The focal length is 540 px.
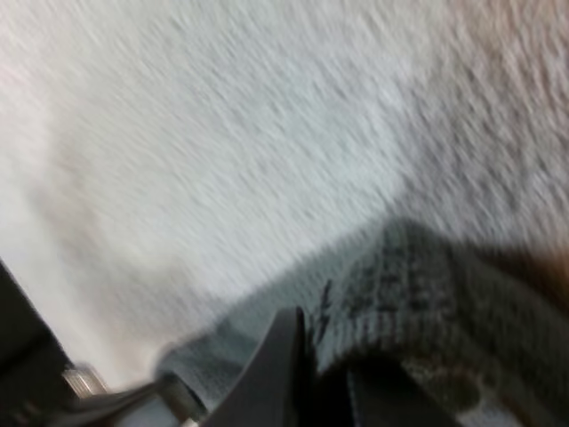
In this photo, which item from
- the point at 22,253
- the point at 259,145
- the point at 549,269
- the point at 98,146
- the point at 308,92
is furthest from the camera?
the point at 22,253

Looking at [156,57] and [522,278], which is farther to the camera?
[156,57]

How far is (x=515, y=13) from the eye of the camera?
12.3 centimetres

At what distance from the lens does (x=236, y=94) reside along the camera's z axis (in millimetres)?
199

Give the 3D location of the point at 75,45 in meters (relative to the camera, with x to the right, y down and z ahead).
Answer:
(-0.102, -0.083, 0.258)

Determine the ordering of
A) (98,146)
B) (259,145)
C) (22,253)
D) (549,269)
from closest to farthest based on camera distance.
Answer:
(549,269) → (259,145) → (98,146) → (22,253)

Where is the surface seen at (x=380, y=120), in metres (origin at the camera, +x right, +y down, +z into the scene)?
(0.027, -0.030, 0.163)

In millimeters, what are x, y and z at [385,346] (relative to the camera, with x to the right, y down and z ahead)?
(16, 21, 91)

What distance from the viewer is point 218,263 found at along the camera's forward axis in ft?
0.897

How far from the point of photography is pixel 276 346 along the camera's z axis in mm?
90

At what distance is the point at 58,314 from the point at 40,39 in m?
0.327

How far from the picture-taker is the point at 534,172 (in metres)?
0.139

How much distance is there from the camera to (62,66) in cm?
27.5

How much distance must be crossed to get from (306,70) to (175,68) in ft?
0.223

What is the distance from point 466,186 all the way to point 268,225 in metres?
0.095

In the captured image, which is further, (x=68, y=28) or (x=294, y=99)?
(x=68, y=28)

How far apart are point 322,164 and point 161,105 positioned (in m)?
0.087

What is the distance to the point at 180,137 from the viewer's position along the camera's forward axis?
0.239 meters

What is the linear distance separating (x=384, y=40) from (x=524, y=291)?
82 millimetres

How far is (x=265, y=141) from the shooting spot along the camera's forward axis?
7.96 inches

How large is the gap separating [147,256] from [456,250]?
211mm

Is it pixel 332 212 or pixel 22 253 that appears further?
pixel 22 253

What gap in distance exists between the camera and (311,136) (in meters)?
0.185
